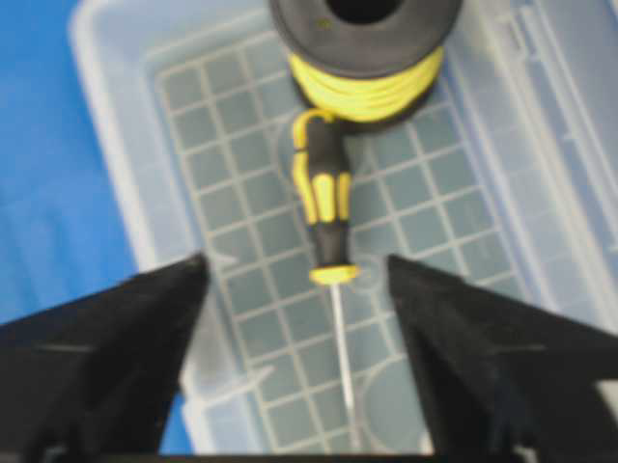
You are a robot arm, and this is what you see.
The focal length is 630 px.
- nearer the camera? pixel [154, 385] or pixel [273, 347]
= pixel [154, 385]
- What distance is the thin shaft located at [342, 358] from the camera at? (in centimetres) Just the number.
= 32.9
- I wonder if the handle located at [323, 198] is further away from the camera than pixel [111, 385]. Answer yes or no.
= yes
- Which is the far one, pixel [488, 331] or pixel [473, 230]?
= pixel [473, 230]
